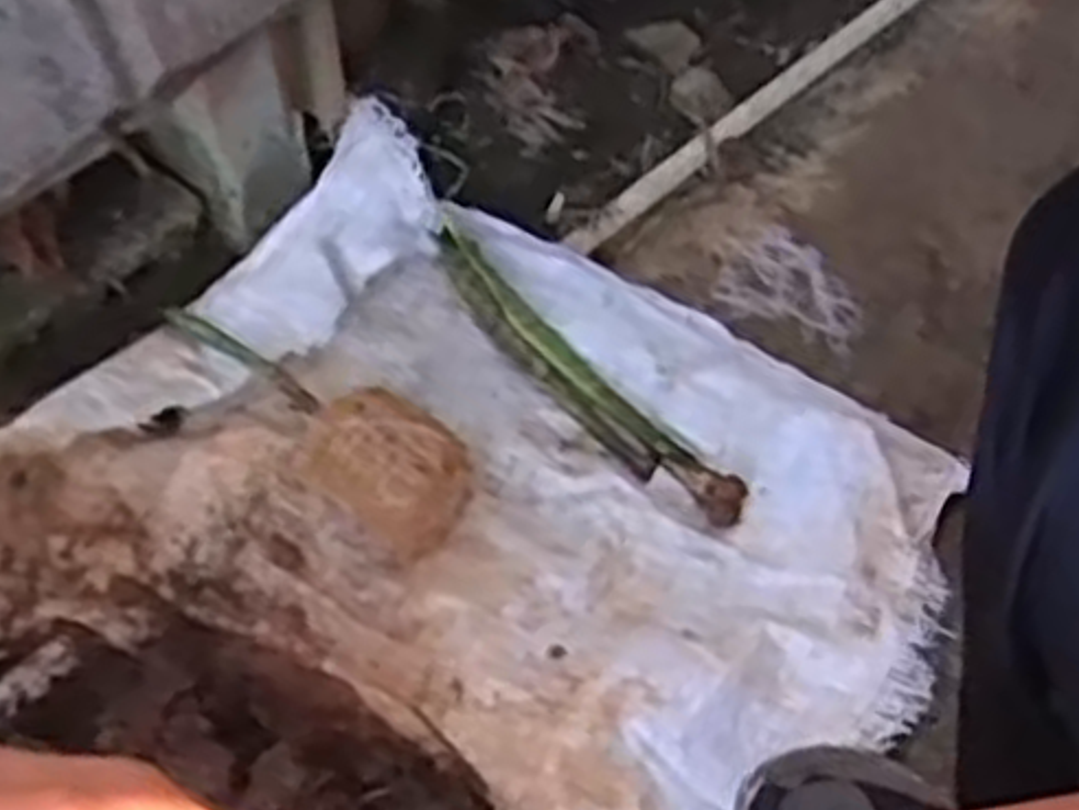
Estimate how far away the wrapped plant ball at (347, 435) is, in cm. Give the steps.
Edge pixels: (170, 309), (432, 551)
Actual size ≈ 22.3 cm
Size in the image = √((432 − 170)² + (551 − 309)²) = 357 px
Focal length ≈ 1480 px
Depth = focal length × actual size / size in the image = 1480 × 22.3 / 357 = 92.4 cm
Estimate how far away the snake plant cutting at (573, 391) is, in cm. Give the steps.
Edge pixels: (440, 252), (739, 520)
Actual size ≈ 26.8 cm
Size in the image = √((739 − 440)² + (520 − 252)²) = 402 px
Depth = focal length × actual size / size in the image = 1480 × 26.8 / 402 = 98.7 cm
